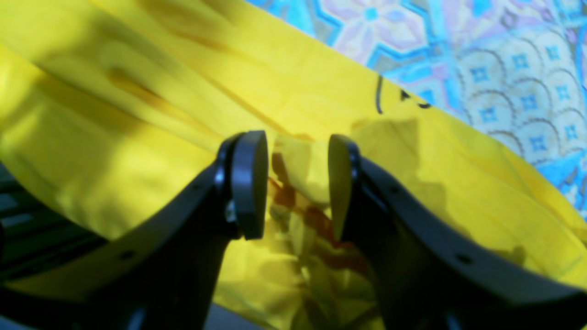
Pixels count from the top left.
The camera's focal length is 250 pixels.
Give an estimate of the distance between the surface at 357,28 and the surface at 93,166. Use mm. 198 millimeters
How far away does the surface at 127,61 sit from the point where this was shot in mm? 169 millimeters
If I drew a straight line from the surface at 19,15 to the surface at 528,121, how long would it be in mm? 356 millimeters
depth of the surface at 448,112
Use mm. 174 millimeters
So how far away from us is the surface at 93,166 in this picture in mm? 158 millimeters
